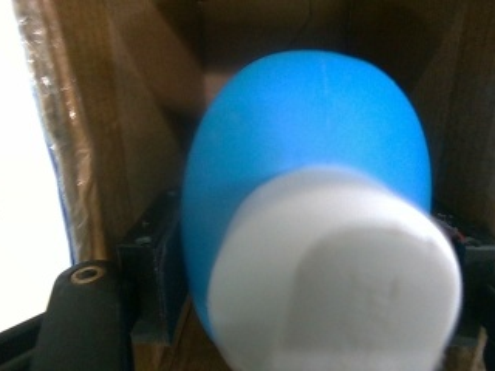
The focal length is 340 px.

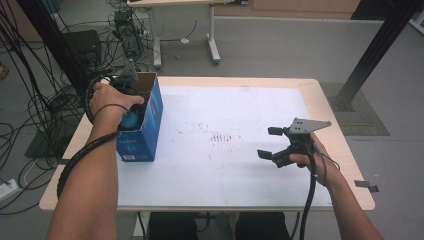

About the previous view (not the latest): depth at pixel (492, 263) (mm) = 68
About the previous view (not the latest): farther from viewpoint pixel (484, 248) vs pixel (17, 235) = pixel (17, 235)
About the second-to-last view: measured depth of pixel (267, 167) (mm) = 71
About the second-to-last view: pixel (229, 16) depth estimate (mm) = 217
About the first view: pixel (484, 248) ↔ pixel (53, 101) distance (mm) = 99
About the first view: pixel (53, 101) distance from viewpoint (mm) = 77
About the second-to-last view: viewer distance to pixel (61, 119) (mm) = 69
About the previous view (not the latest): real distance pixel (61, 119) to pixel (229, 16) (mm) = 178
